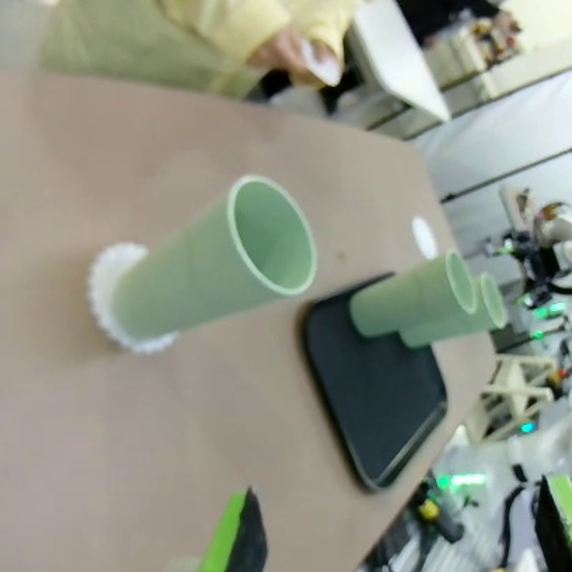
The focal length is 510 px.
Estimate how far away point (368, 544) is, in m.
0.59
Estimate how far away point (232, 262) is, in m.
0.31
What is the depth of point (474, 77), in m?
3.23
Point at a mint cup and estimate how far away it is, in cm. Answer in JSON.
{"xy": [199, 279], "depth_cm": 33.3}
